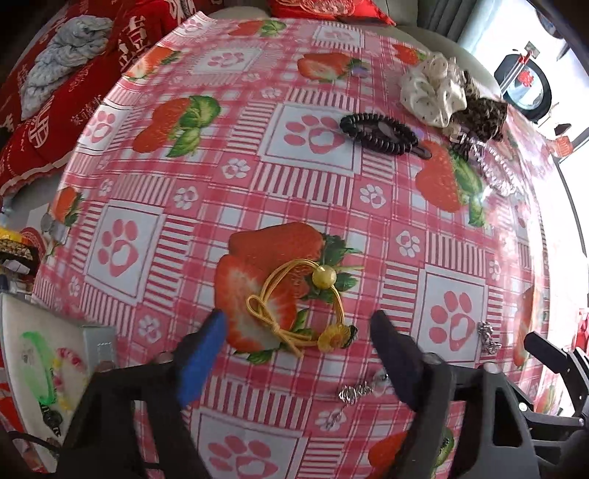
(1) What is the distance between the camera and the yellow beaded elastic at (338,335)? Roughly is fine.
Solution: 11 centimetres
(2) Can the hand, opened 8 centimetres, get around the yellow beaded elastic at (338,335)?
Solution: Yes
